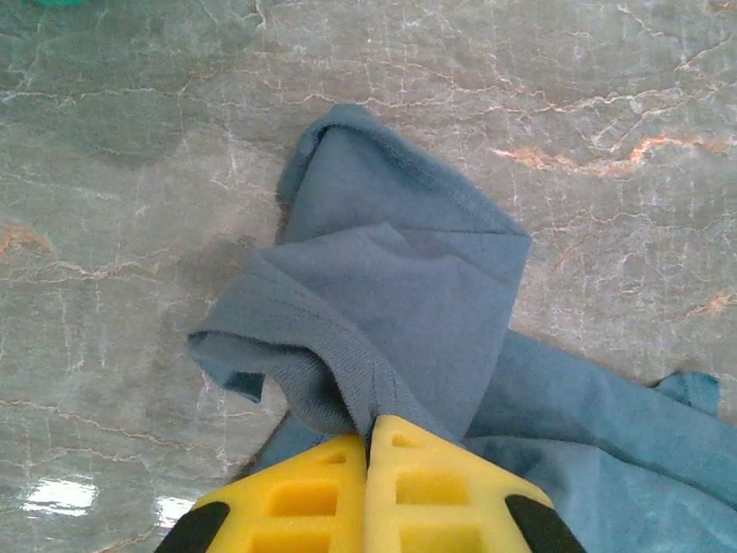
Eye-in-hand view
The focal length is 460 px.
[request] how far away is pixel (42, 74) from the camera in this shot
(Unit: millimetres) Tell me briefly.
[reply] Looking through the camera, pixel (42, 74) is about 175 mm away.
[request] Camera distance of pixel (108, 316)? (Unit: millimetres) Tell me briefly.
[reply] From the viewpoint of this photo, pixel (108, 316) is 185 mm away.
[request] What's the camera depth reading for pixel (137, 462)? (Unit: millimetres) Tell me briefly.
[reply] The range from the camera to pixel (137, 462) is 190 mm.
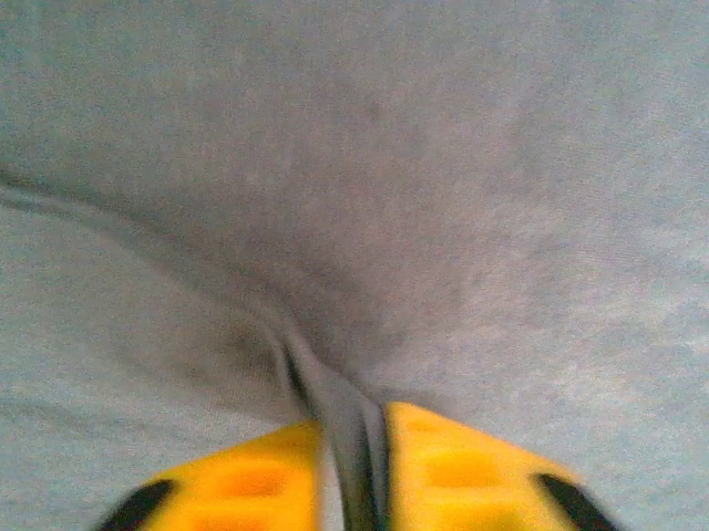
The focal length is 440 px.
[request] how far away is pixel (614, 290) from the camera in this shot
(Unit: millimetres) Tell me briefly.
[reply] Looking through the camera, pixel (614, 290) is about 109 mm away.
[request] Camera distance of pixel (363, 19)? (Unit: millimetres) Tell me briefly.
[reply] From the viewpoint of this photo, pixel (363, 19) is 76 mm away.
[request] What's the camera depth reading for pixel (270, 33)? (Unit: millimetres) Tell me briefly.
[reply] The range from the camera to pixel (270, 33) is 75 mm.
